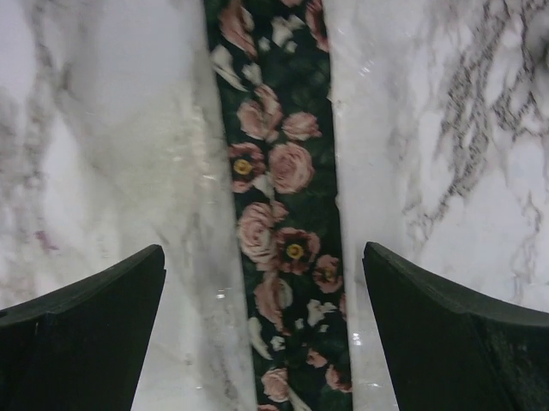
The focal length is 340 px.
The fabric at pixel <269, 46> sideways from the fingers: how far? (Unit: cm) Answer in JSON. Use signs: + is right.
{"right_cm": 0.3}
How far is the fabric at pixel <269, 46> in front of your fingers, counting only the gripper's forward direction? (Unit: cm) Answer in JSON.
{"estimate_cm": 7.6}
